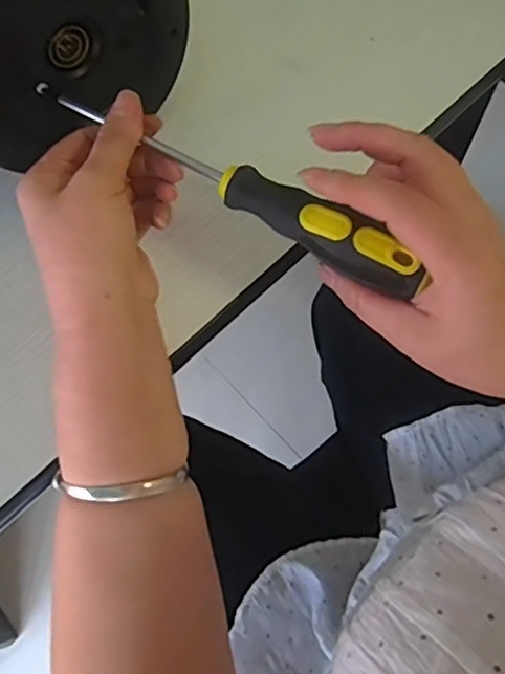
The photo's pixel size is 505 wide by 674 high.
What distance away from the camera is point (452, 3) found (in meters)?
0.41

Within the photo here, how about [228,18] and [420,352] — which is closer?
[420,352]

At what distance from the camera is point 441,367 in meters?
0.27

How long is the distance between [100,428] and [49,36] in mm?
202

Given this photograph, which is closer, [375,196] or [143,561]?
[375,196]

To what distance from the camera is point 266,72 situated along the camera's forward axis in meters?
0.40

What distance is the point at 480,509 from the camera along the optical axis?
28.1 centimetres

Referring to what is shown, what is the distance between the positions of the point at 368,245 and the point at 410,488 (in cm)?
31.5

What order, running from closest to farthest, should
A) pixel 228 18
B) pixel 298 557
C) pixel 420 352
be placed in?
1. pixel 420 352
2. pixel 228 18
3. pixel 298 557

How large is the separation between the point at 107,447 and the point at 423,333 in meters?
0.14

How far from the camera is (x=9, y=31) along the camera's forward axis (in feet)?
0.93

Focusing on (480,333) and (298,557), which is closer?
(480,333)

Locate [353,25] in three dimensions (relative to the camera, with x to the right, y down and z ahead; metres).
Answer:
(0.075, -0.230, 0.407)

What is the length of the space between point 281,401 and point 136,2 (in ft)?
2.72

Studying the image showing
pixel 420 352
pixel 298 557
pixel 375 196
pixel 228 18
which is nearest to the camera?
pixel 375 196

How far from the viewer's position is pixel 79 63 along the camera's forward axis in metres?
0.31

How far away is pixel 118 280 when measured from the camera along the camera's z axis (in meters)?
0.27

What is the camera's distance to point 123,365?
269 mm

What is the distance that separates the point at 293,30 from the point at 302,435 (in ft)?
2.47

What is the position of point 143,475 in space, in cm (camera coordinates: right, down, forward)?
(-4.9, 5.9, 28.1)

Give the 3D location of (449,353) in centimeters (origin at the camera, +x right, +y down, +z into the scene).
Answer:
(8.4, 0.5, 25.9)

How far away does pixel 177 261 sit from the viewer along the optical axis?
0.36 meters

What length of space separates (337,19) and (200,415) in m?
0.78
